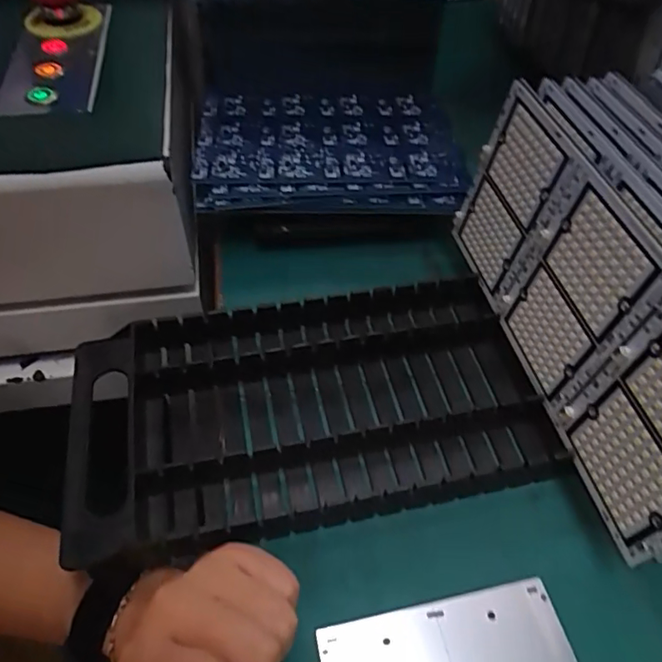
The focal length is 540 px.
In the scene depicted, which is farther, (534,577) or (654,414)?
(534,577)

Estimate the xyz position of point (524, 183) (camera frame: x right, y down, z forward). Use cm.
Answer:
(11.4, -8.7, 32.0)

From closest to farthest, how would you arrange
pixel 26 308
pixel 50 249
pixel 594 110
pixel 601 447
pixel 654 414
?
pixel 654 414 → pixel 601 447 → pixel 594 110 → pixel 50 249 → pixel 26 308

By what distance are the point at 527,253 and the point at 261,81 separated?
29.3 cm

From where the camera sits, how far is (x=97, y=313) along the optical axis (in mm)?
418

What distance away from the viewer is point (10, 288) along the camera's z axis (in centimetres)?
37.3

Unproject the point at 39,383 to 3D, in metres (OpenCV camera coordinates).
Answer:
(-0.241, 0.043, 0.451)

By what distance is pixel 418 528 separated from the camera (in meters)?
0.295

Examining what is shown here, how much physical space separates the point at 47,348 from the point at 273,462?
246 millimetres

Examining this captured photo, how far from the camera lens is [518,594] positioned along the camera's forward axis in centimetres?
27.1

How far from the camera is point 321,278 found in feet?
1.456

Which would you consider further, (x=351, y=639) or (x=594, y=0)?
(x=594, y=0)

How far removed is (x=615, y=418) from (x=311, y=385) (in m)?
0.174

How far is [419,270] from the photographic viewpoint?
43.8 cm

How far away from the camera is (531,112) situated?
31.2 centimetres

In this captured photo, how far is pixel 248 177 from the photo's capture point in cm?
40.6

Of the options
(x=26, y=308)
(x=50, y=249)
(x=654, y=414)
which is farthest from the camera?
(x=26, y=308)

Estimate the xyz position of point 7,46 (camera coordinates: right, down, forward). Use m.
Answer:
(-0.285, -0.251, 0.480)

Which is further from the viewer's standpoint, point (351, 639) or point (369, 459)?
point (369, 459)

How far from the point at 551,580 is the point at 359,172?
295 millimetres

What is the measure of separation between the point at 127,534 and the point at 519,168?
0.295 m

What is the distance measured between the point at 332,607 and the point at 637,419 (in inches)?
6.67

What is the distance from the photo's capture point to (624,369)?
0.256m
